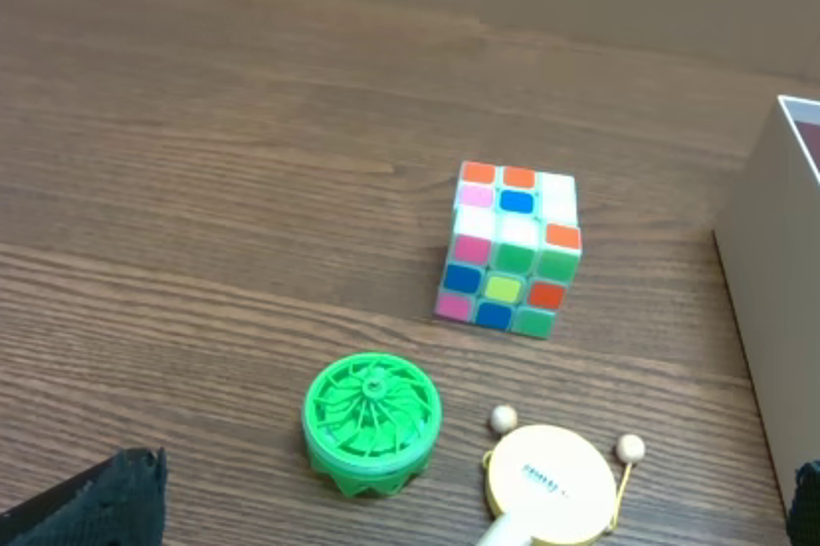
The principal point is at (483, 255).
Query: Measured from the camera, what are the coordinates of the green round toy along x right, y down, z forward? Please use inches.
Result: (-1.6, 2.4, 9.4)
